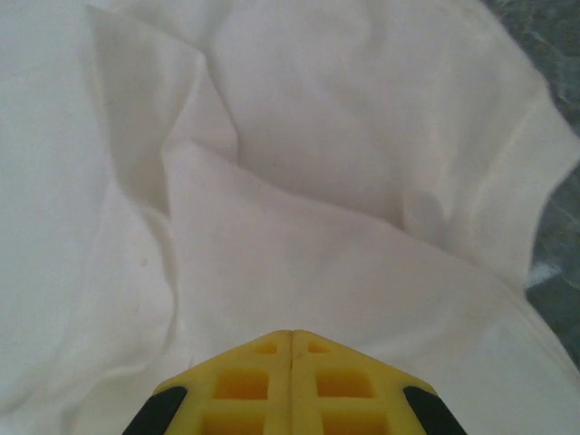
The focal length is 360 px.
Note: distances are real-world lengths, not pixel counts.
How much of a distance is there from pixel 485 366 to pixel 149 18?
7.44 inches

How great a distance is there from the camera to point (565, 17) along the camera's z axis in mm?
109

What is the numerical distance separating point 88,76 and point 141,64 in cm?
2.7

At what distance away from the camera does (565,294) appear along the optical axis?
0.413 feet

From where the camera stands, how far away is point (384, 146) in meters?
0.129

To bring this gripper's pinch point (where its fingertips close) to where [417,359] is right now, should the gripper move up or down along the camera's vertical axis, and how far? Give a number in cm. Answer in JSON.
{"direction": "down", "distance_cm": 2.1}

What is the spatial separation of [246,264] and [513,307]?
103 millimetres

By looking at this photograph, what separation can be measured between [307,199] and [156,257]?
0.077m

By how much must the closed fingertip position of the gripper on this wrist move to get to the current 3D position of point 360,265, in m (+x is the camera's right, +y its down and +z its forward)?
(0.025, -0.015, 0.044)

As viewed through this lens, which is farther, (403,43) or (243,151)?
(243,151)

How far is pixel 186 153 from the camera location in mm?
146

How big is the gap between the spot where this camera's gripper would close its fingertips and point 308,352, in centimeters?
1.7

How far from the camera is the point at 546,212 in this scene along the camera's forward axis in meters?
0.122

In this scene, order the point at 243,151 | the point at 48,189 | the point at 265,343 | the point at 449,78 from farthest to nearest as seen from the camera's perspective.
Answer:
the point at 48,189 > the point at 243,151 > the point at 449,78 > the point at 265,343

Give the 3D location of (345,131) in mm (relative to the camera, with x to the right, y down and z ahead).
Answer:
(19, -31, 132)

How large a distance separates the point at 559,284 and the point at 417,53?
0.315ft

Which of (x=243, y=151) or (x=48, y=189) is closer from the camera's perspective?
(x=243, y=151)

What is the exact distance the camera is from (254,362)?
73mm

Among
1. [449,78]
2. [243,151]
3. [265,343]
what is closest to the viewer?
[265,343]

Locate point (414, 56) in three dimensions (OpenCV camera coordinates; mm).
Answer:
(41, -54, 121)

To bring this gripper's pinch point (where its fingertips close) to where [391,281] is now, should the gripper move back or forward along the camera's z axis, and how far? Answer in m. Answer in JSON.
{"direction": "forward", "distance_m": 0.042}

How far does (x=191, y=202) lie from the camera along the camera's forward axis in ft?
0.490

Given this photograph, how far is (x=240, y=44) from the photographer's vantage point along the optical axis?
0.134 metres

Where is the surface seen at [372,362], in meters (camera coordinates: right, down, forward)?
(0.016, 0.030, 0.073)

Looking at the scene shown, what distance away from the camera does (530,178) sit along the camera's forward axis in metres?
0.121

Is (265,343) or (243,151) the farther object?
(243,151)

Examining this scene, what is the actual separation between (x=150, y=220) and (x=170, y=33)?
7.9cm
